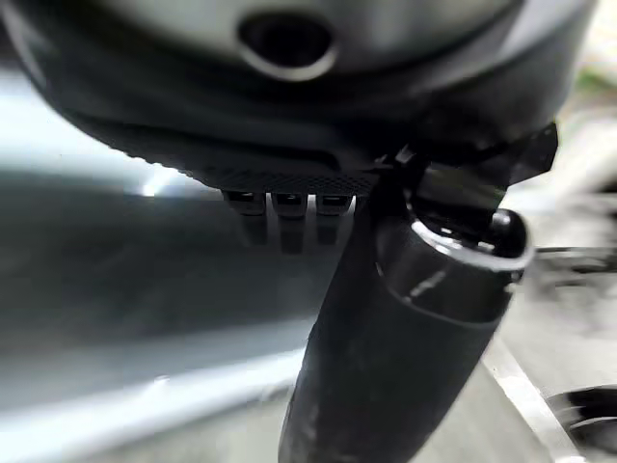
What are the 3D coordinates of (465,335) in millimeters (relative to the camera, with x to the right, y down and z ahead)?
(37, 24, 75)

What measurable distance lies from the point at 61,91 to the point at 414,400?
0.366ft

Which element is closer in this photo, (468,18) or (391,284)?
(468,18)

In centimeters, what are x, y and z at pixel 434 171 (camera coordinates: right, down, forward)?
(2.7, -1.7, 7.1)

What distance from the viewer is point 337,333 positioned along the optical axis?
93mm

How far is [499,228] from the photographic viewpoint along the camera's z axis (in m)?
0.077

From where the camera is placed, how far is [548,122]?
0.062m

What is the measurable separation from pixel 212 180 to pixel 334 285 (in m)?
0.049

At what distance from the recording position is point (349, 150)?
0.068m

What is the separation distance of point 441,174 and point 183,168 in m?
0.062

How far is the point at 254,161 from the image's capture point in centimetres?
7.1

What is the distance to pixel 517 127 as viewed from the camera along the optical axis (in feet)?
0.205

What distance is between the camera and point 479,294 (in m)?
0.070

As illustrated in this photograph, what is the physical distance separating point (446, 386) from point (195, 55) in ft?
0.325

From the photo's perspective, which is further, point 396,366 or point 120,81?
point 396,366

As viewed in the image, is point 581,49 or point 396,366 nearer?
point 581,49

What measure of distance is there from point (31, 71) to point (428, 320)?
0.096 meters

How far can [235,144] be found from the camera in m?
0.065

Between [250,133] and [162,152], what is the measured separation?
0.067 feet

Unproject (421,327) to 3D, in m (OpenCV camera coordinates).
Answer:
(0.026, 0.022, 0.076)

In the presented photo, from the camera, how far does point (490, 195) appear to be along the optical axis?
0.074 meters
